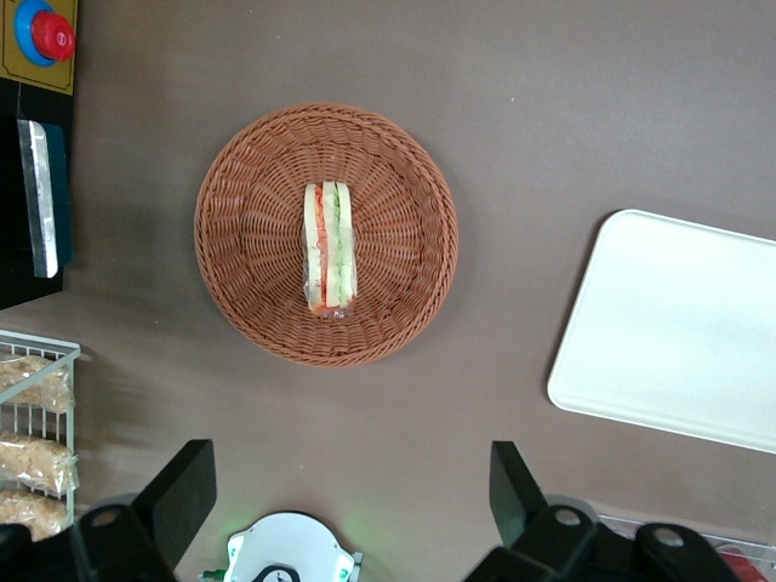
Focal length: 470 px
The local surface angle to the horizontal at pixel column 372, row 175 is 4 degrees.
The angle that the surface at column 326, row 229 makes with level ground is 42 degrees.
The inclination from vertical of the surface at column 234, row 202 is 33 degrees.
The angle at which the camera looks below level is 74 degrees.
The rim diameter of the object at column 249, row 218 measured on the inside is 27.3 centimeters.
